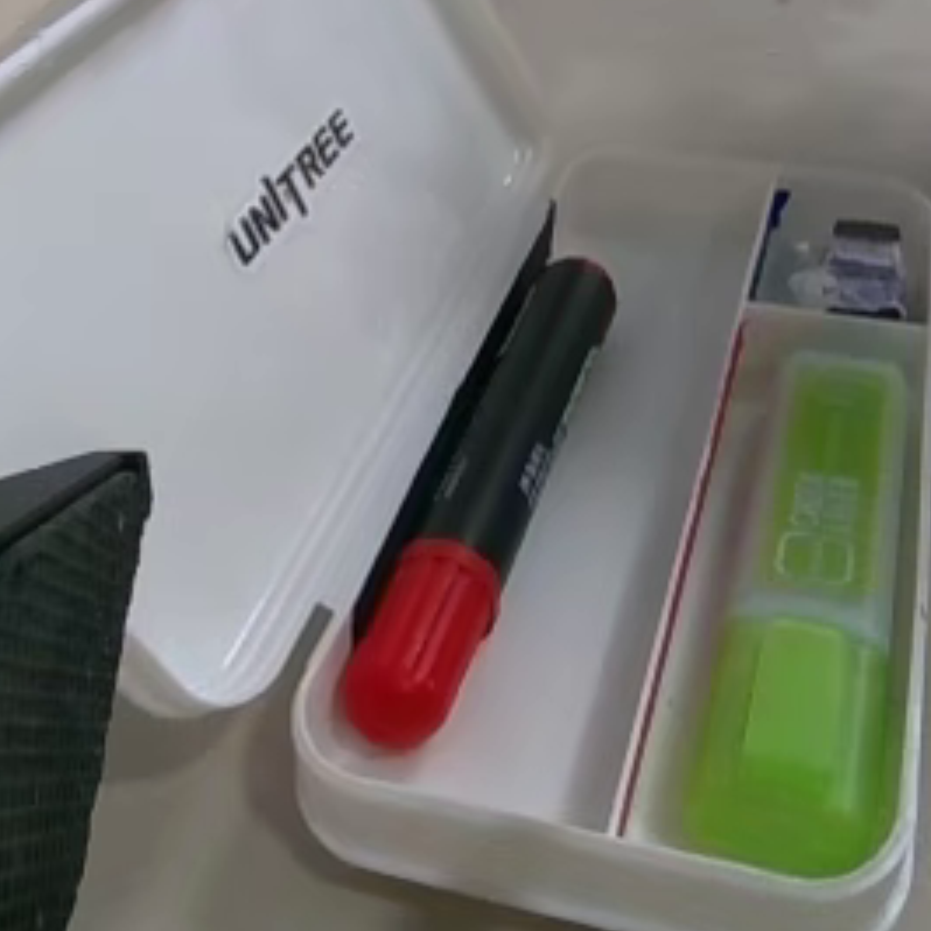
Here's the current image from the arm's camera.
By my estimate, the lime-green highlighter is 178 millimetres from the camera.
The span of the marker @ <404, 673> from edge to edge is 16 millimetres.
From the viewpoint of this photo, the marker @ <404, 673> is 199 millimetres away.
A string stretched from the lime-green highlighter @ <785, 782> to the marker @ <404, 673> would measure 56 millimetres.
